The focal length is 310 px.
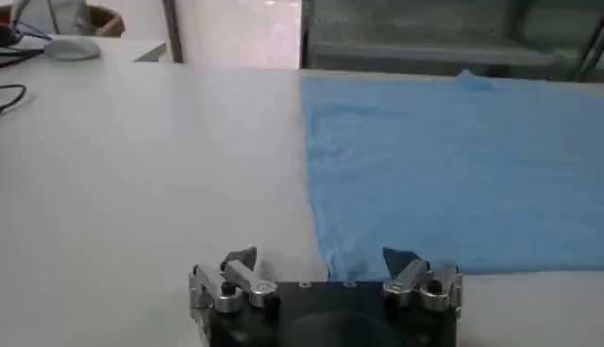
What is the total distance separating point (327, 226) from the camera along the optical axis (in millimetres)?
268

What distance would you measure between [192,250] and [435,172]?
0.867ft

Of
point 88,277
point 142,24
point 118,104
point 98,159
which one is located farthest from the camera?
point 142,24

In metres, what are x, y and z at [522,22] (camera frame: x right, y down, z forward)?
(0.966, -0.685, 1.360)

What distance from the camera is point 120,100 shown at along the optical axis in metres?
0.476

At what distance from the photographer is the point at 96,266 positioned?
0.227 meters

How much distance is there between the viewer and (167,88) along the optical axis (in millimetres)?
524

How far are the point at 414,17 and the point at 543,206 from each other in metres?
1.341

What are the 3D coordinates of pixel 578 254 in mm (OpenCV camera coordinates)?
(226, 63, 254)

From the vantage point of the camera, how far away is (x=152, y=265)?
0.230 meters

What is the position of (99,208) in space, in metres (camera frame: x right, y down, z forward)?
(-0.182, 0.028, 0.277)

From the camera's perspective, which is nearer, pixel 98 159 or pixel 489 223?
pixel 489 223

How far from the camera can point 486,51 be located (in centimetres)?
113.7

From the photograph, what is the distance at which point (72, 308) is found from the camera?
0.654ft

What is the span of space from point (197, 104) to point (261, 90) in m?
0.113

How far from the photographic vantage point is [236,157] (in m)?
0.354

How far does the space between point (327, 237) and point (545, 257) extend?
17.8 centimetres

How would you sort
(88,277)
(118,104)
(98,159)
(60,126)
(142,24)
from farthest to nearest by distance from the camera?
(142,24) → (118,104) → (60,126) → (98,159) → (88,277)

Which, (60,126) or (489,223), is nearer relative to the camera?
(489,223)

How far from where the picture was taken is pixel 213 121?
0.429m

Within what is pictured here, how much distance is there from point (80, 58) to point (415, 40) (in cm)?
111.6

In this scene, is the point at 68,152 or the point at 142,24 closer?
the point at 68,152

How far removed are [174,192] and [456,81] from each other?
1.868 ft
